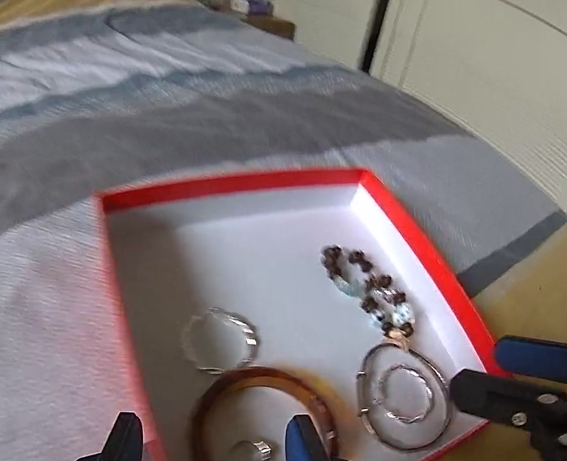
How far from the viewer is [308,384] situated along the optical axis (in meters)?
0.205

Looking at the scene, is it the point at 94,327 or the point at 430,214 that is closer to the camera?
the point at 94,327

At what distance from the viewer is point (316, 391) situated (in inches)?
7.95

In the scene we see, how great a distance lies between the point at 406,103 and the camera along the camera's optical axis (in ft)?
2.078

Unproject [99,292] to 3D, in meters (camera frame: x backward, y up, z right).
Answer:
(-0.218, -0.034, -0.109)

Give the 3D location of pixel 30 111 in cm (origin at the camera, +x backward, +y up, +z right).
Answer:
(-38.9, 15.8, -28.3)

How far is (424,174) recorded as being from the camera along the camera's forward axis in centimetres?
42.9

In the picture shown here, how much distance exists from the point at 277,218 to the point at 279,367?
0.405 ft

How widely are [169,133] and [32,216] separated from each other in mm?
163

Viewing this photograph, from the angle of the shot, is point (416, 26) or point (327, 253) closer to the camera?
point (327, 253)

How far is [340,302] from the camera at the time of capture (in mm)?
256

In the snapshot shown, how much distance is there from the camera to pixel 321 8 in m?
1.542

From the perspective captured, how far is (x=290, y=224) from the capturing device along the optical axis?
0.300 m

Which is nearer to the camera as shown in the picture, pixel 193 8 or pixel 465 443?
pixel 465 443

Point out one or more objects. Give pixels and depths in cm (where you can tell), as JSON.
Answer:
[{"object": "silver bracelet", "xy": [221, 338]}, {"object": "red box", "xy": [408, 229], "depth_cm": 28.3}, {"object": "small ring", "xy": [251, 454]}, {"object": "amber bangle", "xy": [257, 382]}, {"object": "beaded bracelet", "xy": [370, 288]}]

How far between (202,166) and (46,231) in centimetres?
14.0

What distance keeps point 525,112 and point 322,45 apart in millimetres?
898

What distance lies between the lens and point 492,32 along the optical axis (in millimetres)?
1041
